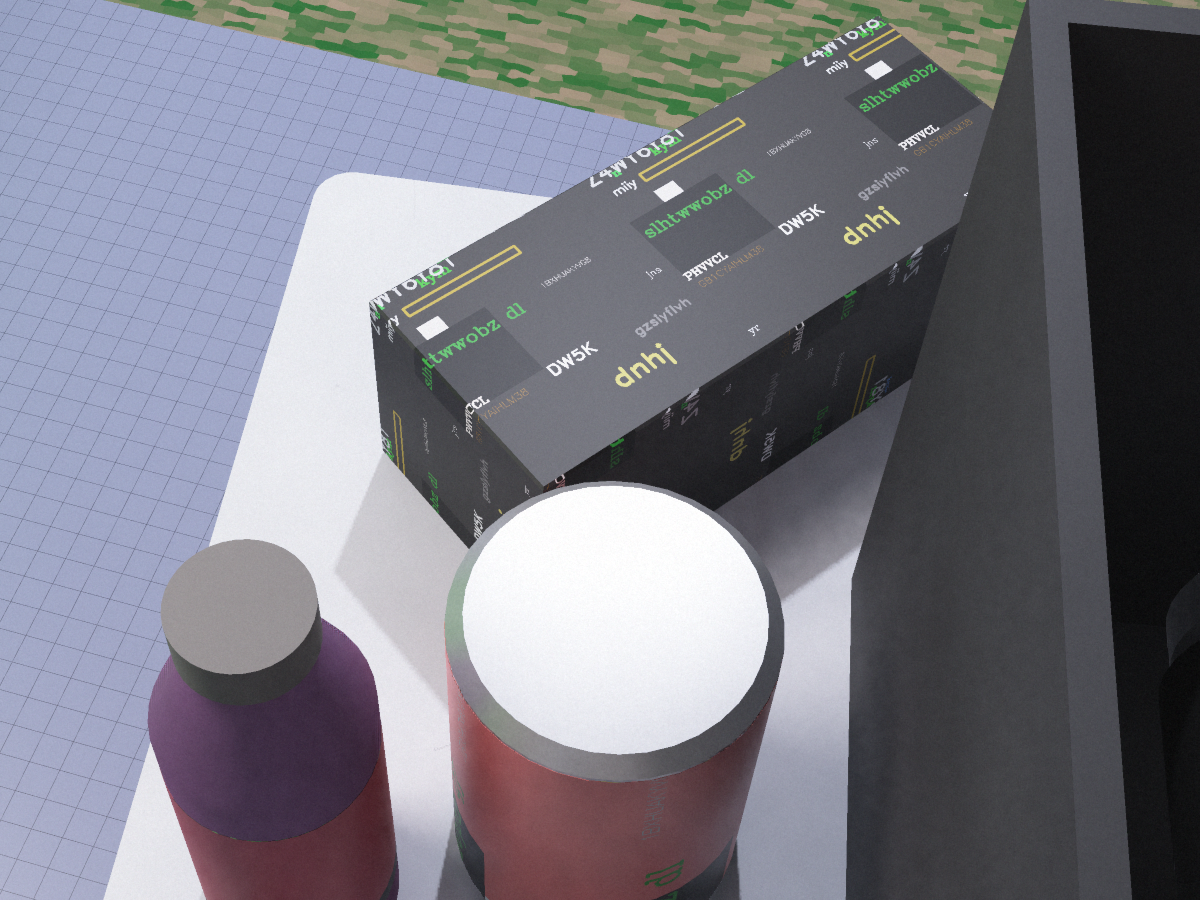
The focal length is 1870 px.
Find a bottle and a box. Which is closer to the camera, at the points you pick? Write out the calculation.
Bottle: pixel (270, 734), depth ~ 37.2 cm
Box: pixel (690, 294), depth ~ 50.2 cm
Comparison: 37.2 < 50.2
Closer to the camera: bottle
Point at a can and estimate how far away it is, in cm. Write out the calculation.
Pixel: (607, 694)
Edges: (447, 690), (774, 690)
Apparent size = 774 - 447 = 327 px
True size ~ 7.0 cm
Depth = focal length * true size / apparent size = 1870 * 7.0 / 327 = 40.0 cm
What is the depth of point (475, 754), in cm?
40.8
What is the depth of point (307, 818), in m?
0.391
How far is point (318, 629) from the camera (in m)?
0.365
